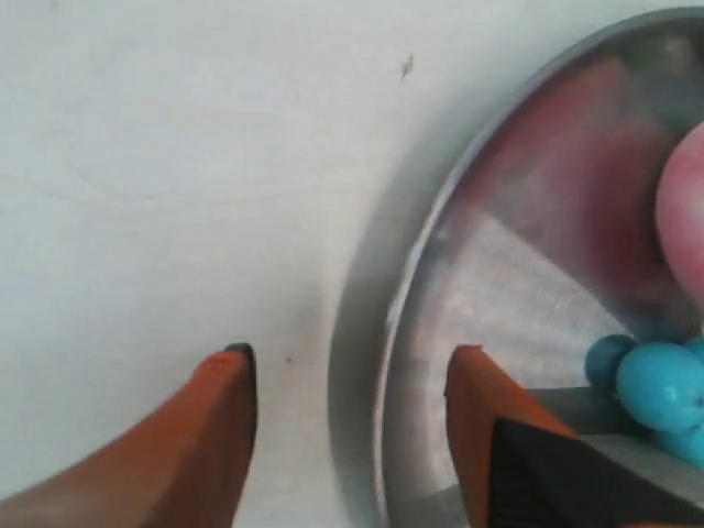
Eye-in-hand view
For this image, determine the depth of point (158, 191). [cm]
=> 14.0 centimetres
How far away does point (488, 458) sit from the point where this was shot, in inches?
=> 3.6 inches
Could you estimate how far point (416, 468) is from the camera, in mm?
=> 167 millimetres
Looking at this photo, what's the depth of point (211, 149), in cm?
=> 14.4 centimetres
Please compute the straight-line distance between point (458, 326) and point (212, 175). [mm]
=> 89 millimetres
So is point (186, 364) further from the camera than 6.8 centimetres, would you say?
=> Yep
